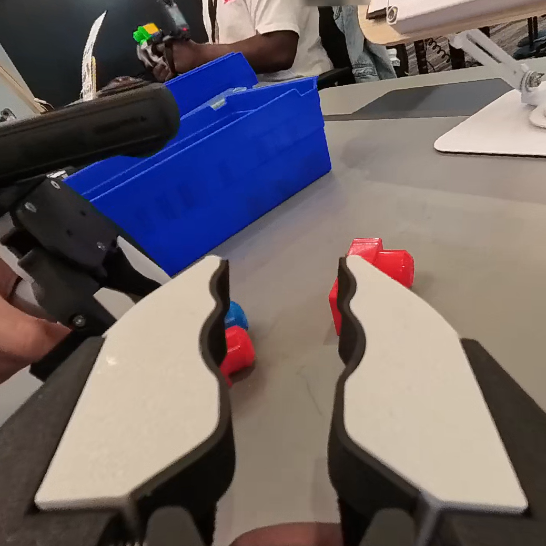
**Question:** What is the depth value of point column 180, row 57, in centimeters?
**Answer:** That's 132.9 centimeters.

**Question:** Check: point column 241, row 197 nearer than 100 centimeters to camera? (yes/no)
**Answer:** yes

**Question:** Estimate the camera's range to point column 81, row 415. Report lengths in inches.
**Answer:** About 2.9 inches from the camera.

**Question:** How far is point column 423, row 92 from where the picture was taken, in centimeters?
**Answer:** Maybe 63.5 centimeters.

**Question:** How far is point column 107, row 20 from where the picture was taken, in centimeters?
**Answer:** It's about 359.9 centimeters away.

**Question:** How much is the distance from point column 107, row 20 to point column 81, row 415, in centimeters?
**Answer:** I get 428.2 centimeters.

